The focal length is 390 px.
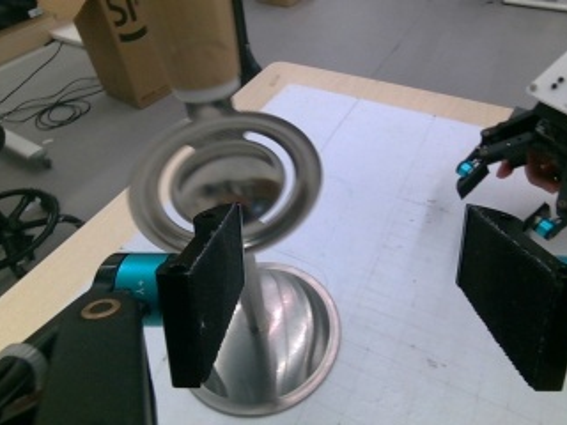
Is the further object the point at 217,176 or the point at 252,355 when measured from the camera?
the point at 252,355

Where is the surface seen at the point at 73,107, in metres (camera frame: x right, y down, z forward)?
(-0.980, -0.495, 1.884)

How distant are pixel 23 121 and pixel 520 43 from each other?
2.56m

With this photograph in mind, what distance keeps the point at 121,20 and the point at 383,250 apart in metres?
1.60

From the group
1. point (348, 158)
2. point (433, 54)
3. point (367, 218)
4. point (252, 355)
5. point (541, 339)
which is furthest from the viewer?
point (433, 54)

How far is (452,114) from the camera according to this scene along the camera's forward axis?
59.0 centimetres

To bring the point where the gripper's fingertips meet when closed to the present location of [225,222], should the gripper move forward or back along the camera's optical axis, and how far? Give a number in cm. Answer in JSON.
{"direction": "back", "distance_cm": 1.8}

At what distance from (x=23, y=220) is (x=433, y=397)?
4.608 feet

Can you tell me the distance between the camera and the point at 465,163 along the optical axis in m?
0.38

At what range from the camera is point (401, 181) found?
1.574 feet

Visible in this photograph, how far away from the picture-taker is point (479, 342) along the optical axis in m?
0.33

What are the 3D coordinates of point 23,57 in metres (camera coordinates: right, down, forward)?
(-1.454, -0.874, 2.280)

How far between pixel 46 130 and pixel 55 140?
0.362 ft

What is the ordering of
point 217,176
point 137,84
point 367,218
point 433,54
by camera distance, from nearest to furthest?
1. point 217,176
2. point 367,218
3. point 137,84
4. point 433,54

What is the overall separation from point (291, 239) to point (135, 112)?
5.342 ft

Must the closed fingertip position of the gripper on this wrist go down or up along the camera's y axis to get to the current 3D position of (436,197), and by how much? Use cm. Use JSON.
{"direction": "up", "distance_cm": 2.6}

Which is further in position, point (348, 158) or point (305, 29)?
point (305, 29)

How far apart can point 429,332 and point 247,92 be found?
49.0cm

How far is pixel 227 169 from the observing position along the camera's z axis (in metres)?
0.20

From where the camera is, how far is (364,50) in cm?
207.9

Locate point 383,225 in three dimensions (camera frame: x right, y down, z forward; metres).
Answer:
(0.115, 0.015, 0.432)

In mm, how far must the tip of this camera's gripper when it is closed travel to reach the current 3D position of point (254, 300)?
209

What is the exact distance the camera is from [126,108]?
1849 mm

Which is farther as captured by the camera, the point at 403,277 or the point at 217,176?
the point at 403,277

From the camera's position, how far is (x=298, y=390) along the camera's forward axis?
0.31 metres

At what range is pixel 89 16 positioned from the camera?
1587 millimetres

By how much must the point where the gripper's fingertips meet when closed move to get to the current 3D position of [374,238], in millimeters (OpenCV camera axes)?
(83, 21, 308)
